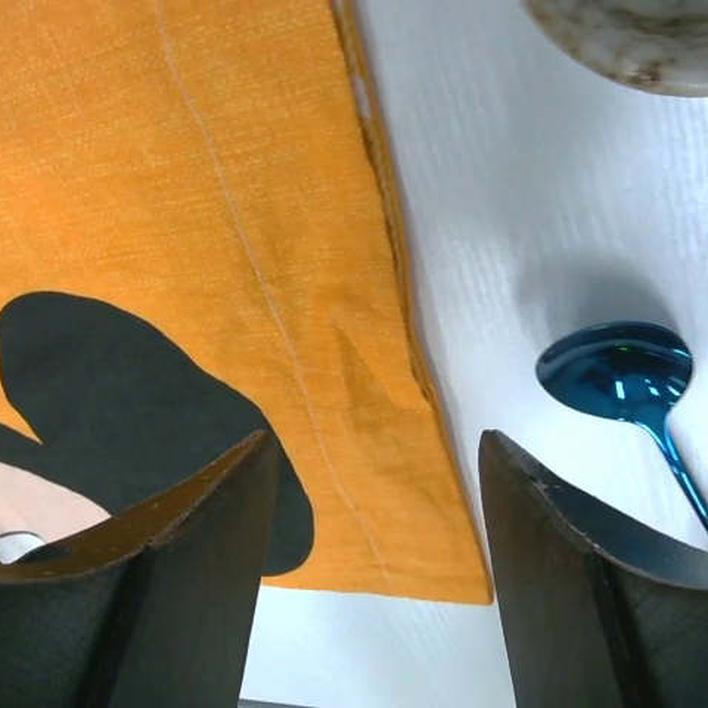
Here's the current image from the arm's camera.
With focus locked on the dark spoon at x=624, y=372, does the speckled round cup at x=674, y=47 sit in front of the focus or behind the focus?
in front of the focus
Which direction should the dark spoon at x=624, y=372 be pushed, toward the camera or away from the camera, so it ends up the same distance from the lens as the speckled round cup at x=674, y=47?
toward the camera
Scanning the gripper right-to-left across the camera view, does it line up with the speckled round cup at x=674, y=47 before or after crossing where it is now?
before
